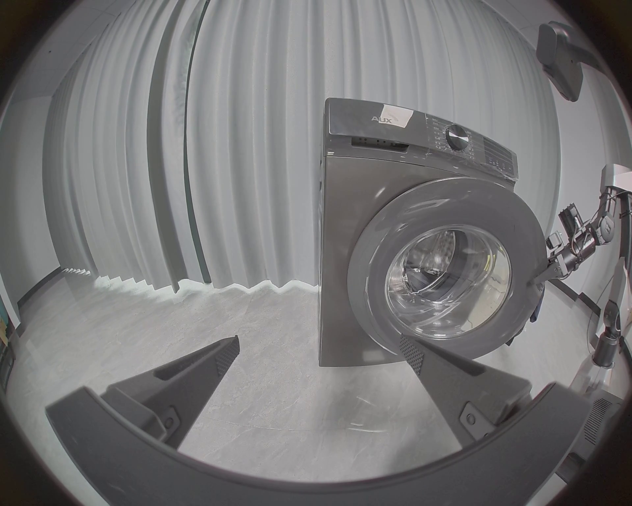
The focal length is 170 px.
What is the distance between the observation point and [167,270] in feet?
2.716

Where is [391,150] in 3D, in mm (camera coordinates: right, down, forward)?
(154, -207, 298)

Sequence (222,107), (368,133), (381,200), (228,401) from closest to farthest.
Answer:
(368,133) → (381,200) → (228,401) → (222,107)

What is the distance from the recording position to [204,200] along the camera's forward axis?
0.804 meters

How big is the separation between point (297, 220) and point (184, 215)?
636 mm

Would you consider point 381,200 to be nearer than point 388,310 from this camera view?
Yes

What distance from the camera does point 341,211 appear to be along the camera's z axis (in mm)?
354

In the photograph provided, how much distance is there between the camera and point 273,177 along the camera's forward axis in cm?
80.1

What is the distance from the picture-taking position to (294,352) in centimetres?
66.4

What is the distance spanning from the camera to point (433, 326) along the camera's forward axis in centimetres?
44.6

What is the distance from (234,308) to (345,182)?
89.8 cm

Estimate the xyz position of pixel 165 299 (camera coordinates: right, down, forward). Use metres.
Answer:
(-0.992, 0.314, 0.888)

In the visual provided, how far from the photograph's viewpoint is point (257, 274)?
3.421 feet

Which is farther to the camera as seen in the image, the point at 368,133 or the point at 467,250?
the point at 467,250

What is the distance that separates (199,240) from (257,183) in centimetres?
48.9

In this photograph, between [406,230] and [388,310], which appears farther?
[388,310]

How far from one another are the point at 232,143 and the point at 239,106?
20.2cm

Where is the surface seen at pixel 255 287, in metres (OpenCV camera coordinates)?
(-0.393, 0.233, 1.089)

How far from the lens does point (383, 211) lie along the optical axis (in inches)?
12.47

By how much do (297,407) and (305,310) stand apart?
0.501 m

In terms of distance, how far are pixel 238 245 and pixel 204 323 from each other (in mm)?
468

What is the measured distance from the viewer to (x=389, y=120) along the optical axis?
0.269 meters

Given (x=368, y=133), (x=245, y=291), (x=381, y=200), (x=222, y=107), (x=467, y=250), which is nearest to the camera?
(x=368, y=133)
